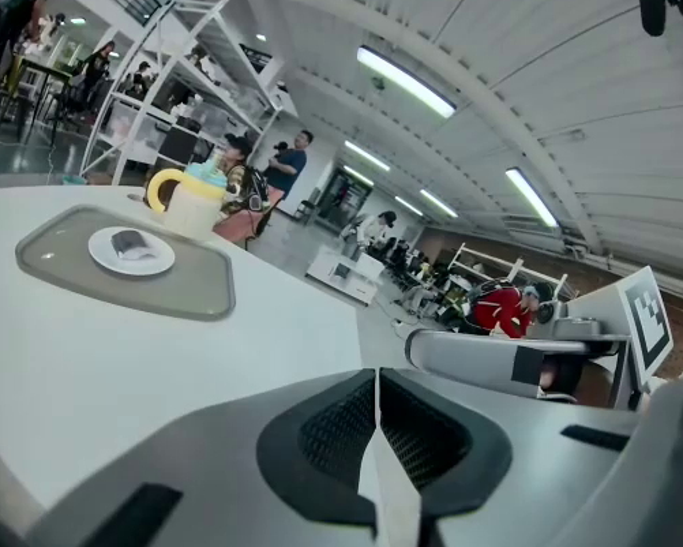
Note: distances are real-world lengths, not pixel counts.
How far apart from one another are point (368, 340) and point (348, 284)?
0.966 m

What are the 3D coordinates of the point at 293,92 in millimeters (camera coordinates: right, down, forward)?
(-1185, -3898, 3632)

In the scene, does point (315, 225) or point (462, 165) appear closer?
point (462, 165)

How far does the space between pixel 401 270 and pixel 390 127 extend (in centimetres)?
295.9

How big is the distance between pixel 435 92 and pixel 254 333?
2516 mm

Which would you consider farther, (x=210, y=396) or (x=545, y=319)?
(x=210, y=396)

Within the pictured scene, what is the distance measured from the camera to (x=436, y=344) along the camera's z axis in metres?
0.107

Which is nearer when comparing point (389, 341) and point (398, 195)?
point (389, 341)

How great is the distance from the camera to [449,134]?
2.493m

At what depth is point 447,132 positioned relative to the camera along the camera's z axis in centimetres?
248.6

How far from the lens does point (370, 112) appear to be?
10.217ft

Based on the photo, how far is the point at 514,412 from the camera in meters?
0.048

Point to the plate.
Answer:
(131, 258)

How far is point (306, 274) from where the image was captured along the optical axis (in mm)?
2902

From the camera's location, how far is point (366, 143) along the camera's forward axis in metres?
4.311

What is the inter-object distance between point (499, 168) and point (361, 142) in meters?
3.120

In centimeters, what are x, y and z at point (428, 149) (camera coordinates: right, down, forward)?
(156.3, -233.5, 325.6)

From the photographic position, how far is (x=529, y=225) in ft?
9.618
